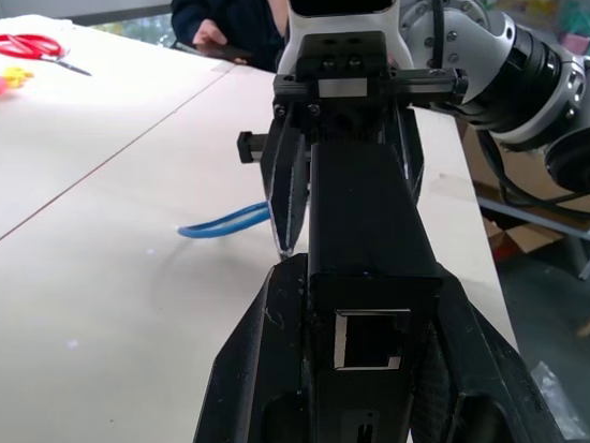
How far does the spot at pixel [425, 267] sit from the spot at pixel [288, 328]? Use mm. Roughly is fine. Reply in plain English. Somewhere around 24 millimetres.
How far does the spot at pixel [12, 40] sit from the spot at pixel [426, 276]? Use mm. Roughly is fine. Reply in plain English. Somewhere around 725 millimetres.
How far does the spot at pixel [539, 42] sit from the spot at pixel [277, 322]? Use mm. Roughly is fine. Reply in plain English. Somewhere around 253 millimetres.
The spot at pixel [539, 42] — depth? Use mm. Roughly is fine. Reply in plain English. It's about 237 millimetres away.
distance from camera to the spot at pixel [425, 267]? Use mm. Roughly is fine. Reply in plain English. The camera is 68 millimetres from the spot at pixel [425, 267].
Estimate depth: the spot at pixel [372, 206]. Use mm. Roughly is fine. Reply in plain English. I'd say 83 millimetres.
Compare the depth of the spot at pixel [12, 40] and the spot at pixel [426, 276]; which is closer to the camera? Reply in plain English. The spot at pixel [426, 276] is closer.
